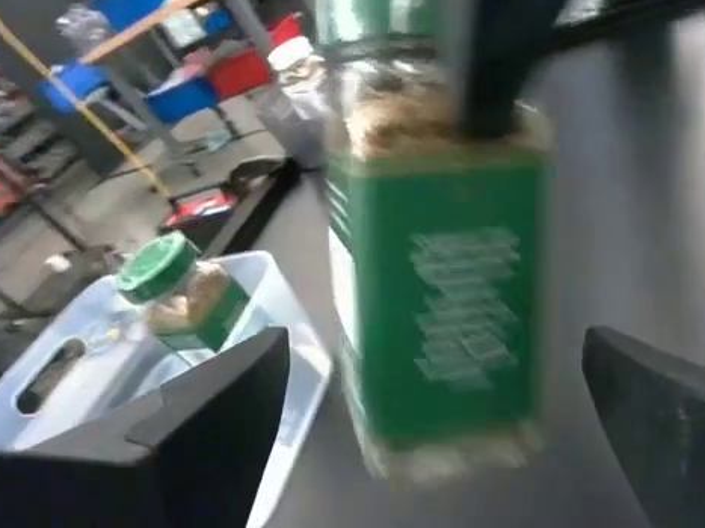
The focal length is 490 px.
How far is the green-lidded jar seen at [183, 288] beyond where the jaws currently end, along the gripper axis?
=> 144mm
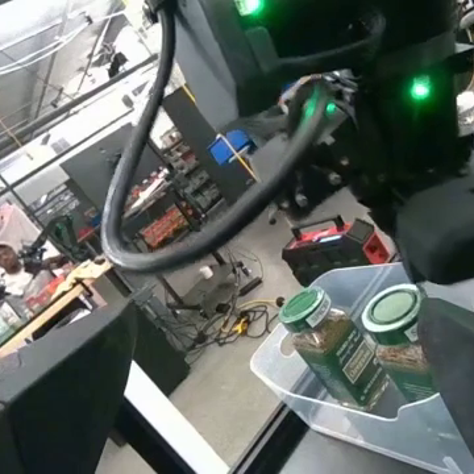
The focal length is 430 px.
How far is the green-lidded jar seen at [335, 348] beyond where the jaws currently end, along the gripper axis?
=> 197mm
